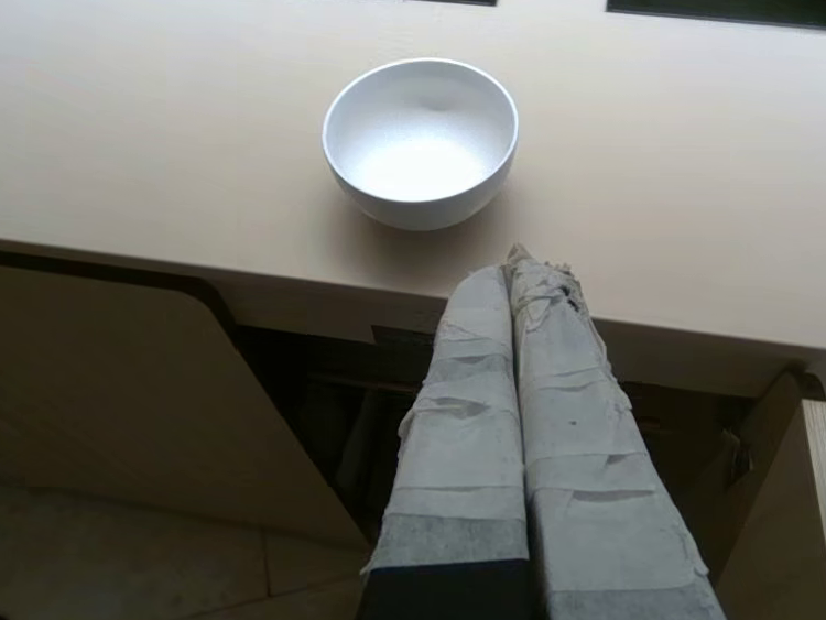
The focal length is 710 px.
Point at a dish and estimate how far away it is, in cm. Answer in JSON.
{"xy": [421, 141], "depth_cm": 45.9}
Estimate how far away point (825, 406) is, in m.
0.424
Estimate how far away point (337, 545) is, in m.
1.283
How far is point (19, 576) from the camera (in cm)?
127.9
